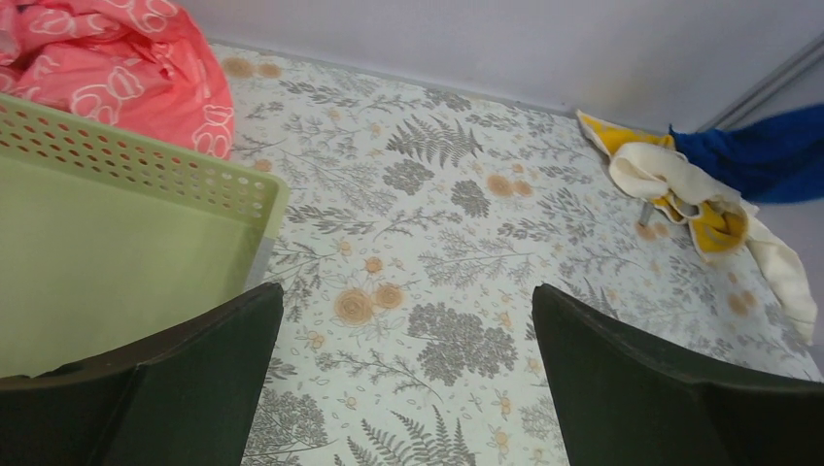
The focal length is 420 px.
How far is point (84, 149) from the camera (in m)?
0.37
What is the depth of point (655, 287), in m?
0.61
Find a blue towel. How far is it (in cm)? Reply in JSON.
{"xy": [762, 157], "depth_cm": 68.2}
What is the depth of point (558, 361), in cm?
12.3
